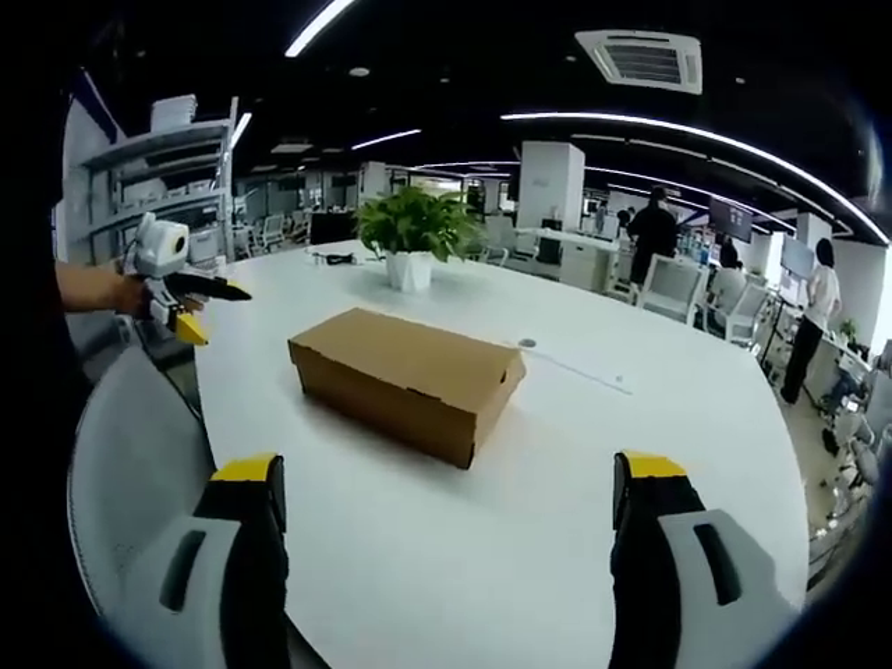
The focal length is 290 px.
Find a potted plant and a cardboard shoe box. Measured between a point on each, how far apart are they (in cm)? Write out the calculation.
Potted plant: pixel (410, 226), depth ≈ 76.7 cm
Cardboard shoe box: pixel (432, 386), depth ≈ 31.3 cm
Gap across the image ≈ 35.6 cm
Depth gap = 76.7 − 31.3 = 45.4 cm
Straight-line distance = √(gap across the image² + depth gap²) = √(35.6² + 45.4²) = 57.7 cm
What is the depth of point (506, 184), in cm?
552.7
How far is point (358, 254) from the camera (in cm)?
143.8
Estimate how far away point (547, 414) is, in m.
0.408
